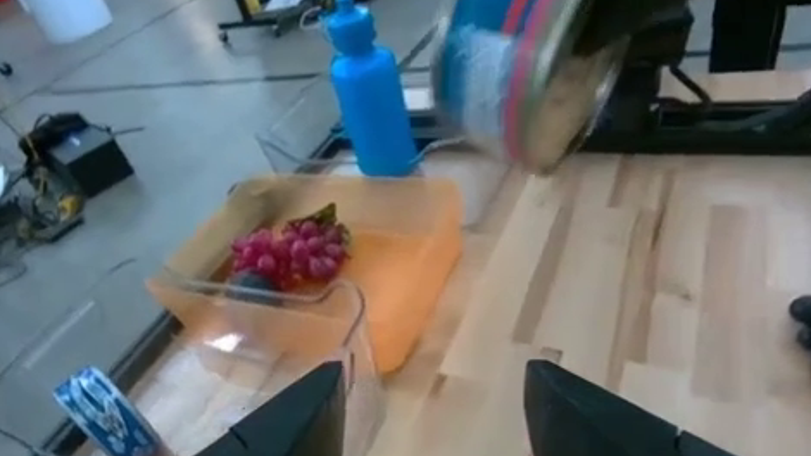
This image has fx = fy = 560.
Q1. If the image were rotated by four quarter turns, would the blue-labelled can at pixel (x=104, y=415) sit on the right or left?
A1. Left

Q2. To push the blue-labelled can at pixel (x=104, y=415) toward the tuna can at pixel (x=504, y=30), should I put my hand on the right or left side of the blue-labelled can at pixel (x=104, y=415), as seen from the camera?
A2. Left

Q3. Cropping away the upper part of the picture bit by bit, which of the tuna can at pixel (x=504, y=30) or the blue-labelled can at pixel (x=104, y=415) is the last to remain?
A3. The blue-labelled can

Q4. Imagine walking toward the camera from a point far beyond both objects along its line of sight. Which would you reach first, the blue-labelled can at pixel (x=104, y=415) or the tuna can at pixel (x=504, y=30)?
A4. The blue-labelled can

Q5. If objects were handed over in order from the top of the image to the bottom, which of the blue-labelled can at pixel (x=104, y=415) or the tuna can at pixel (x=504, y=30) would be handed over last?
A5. The blue-labelled can

